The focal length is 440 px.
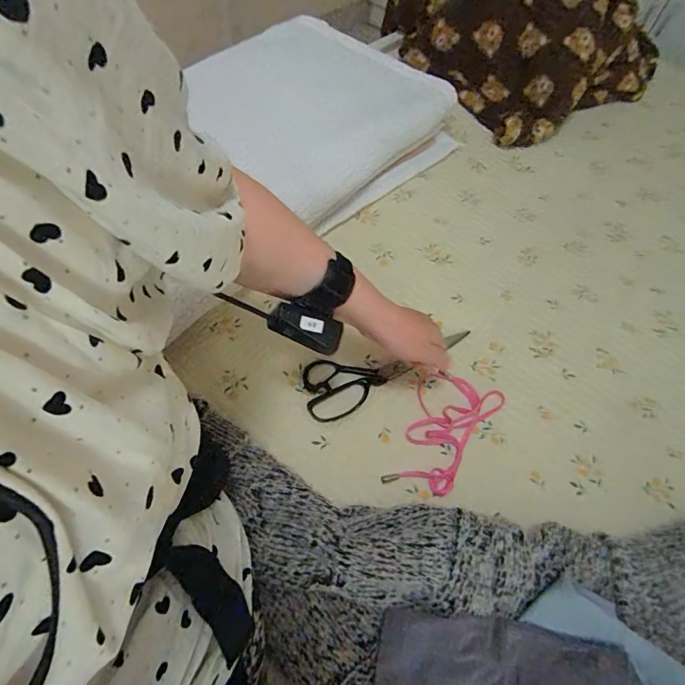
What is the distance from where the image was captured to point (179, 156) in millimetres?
224

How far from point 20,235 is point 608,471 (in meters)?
0.59

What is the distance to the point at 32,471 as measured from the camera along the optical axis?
13.9 centimetres

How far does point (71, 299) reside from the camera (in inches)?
6.10

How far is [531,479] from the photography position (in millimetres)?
497

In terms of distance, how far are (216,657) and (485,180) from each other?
75.7 cm

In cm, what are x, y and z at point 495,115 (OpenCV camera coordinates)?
(29.0, -43.1, 82.8)

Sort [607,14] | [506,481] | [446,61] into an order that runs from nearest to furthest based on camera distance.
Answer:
[506,481], [607,14], [446,61]

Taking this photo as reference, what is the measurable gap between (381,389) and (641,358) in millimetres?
369

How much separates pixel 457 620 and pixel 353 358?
0.30m

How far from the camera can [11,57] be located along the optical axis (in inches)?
4.63

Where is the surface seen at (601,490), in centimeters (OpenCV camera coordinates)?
(29.5, 16.9, 49.7)

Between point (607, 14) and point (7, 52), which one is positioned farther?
point (607, 14)

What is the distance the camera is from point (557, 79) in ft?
2.63

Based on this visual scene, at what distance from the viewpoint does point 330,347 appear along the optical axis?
0.43m

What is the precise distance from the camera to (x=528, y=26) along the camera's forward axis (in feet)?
2.59

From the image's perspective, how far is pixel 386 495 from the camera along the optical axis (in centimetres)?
47.4

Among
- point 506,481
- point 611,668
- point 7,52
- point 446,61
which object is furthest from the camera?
point 446,61

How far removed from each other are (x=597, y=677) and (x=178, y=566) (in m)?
0.37

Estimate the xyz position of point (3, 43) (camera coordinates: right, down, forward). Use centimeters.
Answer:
(-8.9, -7.9, 11.5)

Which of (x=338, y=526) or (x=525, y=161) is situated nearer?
(x=338, y=526)

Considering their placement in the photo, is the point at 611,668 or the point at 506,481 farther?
the point at 506,481
